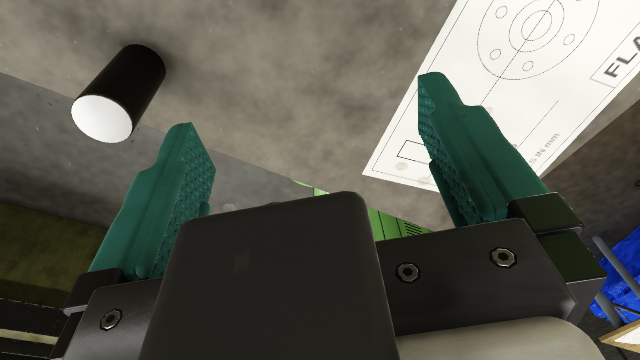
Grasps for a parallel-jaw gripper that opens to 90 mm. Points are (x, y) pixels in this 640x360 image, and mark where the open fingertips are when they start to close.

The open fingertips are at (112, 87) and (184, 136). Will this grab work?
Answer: No

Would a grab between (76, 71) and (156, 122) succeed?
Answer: Yes

